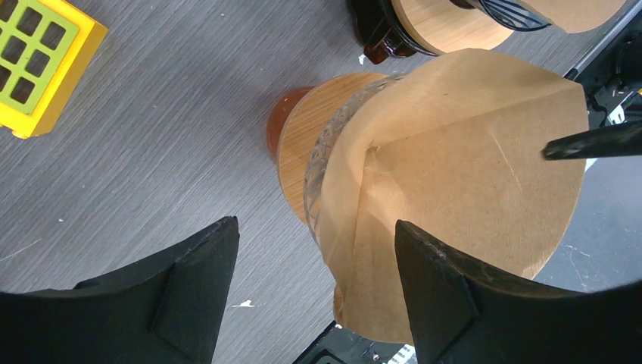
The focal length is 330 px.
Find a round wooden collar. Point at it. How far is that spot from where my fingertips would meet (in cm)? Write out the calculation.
Where the fingertips would meet: pixel (315, 223), depth: about 14.9 cm
Round wooden collar: pixel (317, 106), depth: about 17.5 cm
Forward = object depth - fingertip depth = 17.5 - 14.9 = 2.6 cm
Right of the fingertips: about 0.1 cm
Down from the fingertips: about -5.9 cm
Total distance = sqrt(forward^2 + right^2 + down^2) = sqrt(2.6^2 + 0.1^2 + (-5.9)^2) = 6.4 cm
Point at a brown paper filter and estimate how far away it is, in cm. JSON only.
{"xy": [435, 164], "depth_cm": 15.2}
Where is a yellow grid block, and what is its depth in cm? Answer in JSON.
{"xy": [32, 124], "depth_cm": 23.1}
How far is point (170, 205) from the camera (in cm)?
30.4
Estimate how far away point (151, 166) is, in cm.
29.1
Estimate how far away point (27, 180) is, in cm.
26.8
